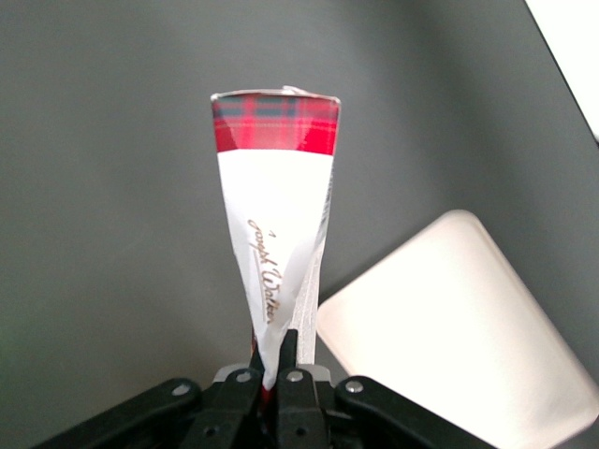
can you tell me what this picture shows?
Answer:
a black gripper is holding a white packet with a red plaid band and cursive writing above a grey surface, with a pale rounded object off to the right.
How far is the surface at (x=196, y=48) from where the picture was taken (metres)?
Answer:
I'd estimate 0.461 metres.
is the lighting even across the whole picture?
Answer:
no, the right side has some very bright, washed-out areas while the grey background is fairly dim.
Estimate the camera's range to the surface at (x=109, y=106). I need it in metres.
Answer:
It's roughly 0.475 metres from the lens.
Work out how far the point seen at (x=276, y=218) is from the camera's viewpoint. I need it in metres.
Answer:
0.123 metres, roughly.
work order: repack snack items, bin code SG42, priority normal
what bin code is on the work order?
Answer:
it's SG42
